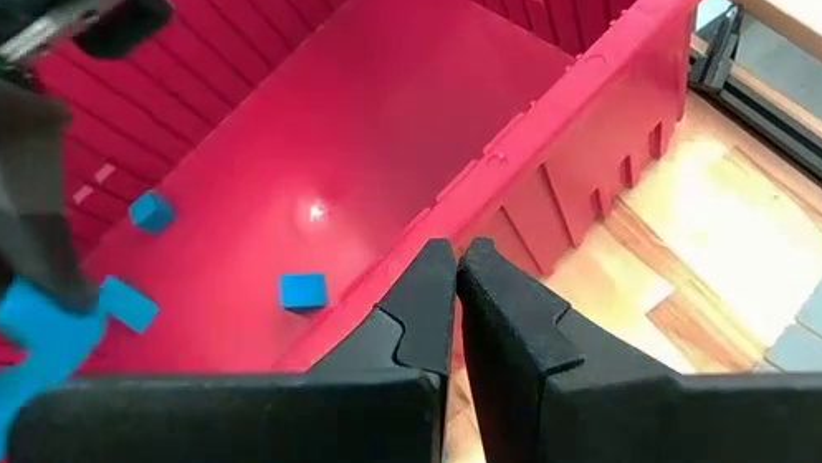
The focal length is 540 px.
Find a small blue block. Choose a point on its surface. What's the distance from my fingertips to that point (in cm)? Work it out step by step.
Where the fingertips would meet: at (465, 262), depth ≈ 10.9 cm
Small blue block: at (305, 290), depth ≈ 38.8 cm
Ahead = object depth - fingertip depth = 38.8 - 10.9 = 27.9 cm
Right of the fingertips ≈ -8.9 cm
Down from the fingertips ≈ 6.8 cm
Distance = sqrt(ahead^2 + right^2 + down^2) = sqrt(27.9^2 + (-8.9)^2 + 6.8^2) = 30.1 cm
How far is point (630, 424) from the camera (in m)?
0.039
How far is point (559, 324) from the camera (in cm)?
6.9
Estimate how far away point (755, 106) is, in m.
0.409
